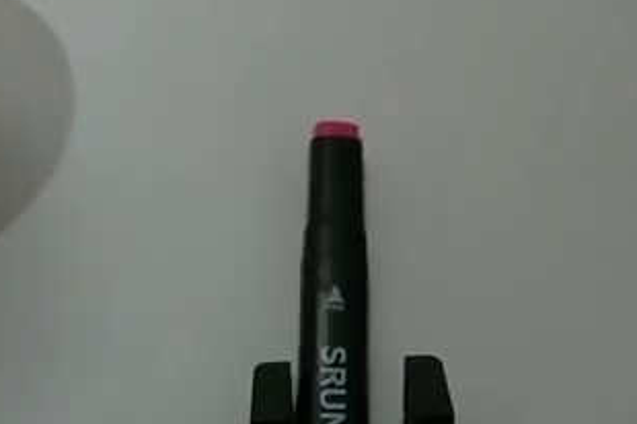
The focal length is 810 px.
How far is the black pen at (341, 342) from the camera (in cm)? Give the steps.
True span ≈ 1.4 cm
Edge pixels: (298, 342), (366, 342)
Span in the image = 366 - 298 = 68 px
Depth = focal length · true span / span in the image = 810 · 1.4 / 68 = 16.7 cm
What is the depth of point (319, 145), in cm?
19.1
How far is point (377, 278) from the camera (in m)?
0.218
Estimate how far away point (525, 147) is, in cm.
23.9
